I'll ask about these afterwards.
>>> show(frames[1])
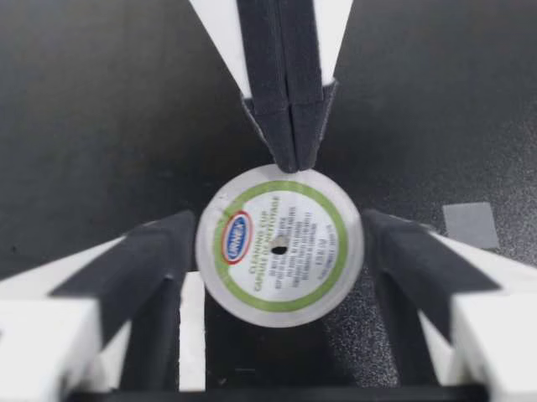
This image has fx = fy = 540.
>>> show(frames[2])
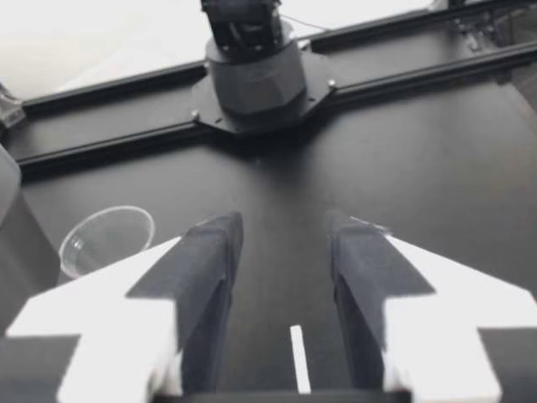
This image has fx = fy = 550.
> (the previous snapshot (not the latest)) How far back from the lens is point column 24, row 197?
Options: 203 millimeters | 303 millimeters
203 millimeters
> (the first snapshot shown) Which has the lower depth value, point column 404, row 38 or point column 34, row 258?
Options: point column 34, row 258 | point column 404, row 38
point column 34, row 258
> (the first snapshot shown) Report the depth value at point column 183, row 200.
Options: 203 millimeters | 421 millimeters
203 millimeters
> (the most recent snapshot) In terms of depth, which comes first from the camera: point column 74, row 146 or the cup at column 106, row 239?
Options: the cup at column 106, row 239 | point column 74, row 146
the cup at column 106, row 239
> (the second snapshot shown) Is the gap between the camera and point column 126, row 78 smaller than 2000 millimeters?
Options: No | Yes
Yes
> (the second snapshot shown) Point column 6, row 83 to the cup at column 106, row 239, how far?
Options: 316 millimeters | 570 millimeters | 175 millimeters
570 millimeters
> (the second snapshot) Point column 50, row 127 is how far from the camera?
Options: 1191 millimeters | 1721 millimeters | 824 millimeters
824 millimeters
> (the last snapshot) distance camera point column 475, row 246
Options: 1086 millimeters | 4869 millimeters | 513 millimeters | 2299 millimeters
513 millimeters
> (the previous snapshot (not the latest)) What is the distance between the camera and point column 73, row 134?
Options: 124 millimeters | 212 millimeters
212 millimeters
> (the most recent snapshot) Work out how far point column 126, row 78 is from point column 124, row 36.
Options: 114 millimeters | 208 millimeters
114 millimeters
